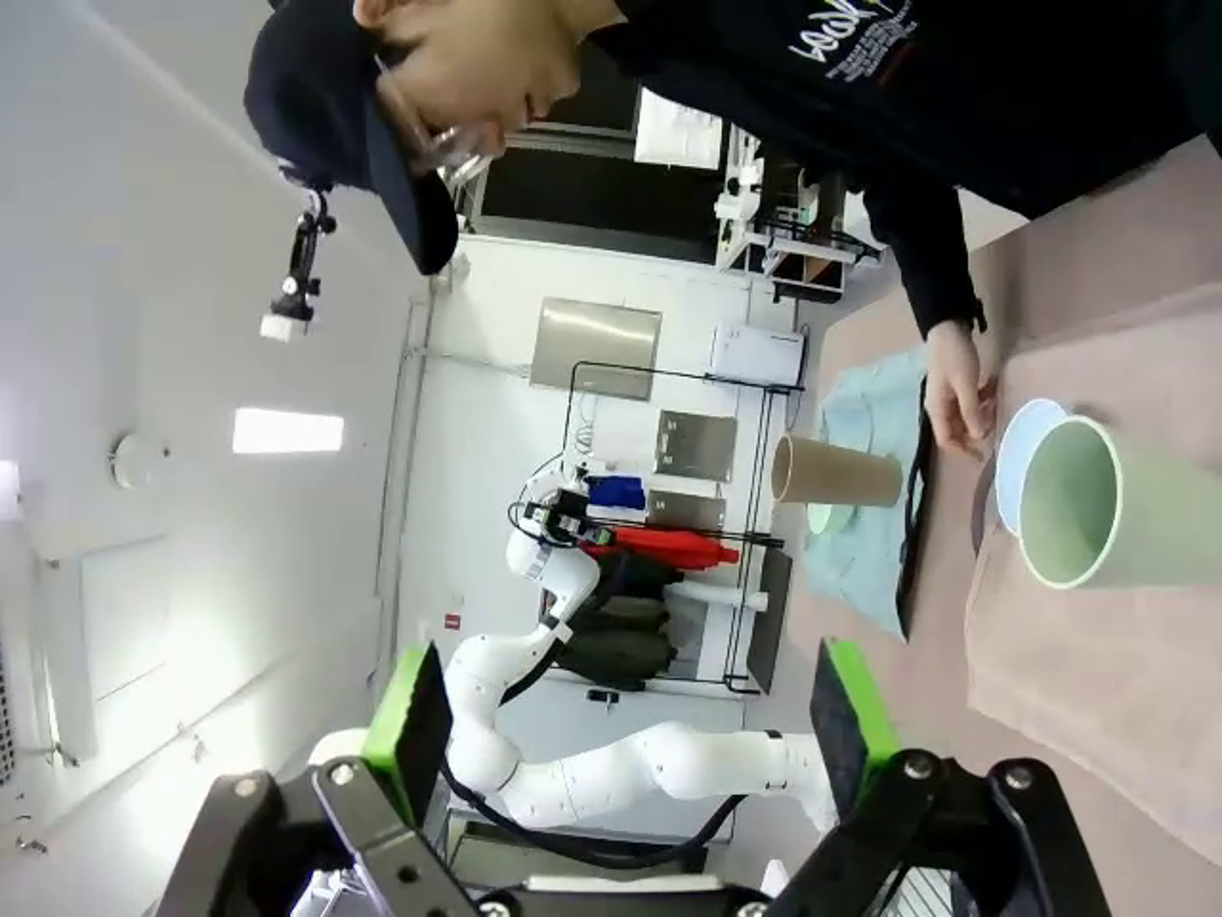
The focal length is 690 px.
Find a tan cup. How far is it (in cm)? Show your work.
Location: (812, 472)
Opposite edges: (834, 503), (838, 448)
Apparent size = √((838 − 834)² + (503 − 448)²) = 55 px
True size ≈ 7.0 cm
Depth = focal length × true size ÷ apparent size = 690 × 7.0 ÷ 55 = 87.8 cm
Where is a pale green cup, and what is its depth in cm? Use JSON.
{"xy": [1142, 497], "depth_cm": 27.2}
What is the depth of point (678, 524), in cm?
437.5
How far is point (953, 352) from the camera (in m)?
0.60
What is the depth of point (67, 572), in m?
1.53
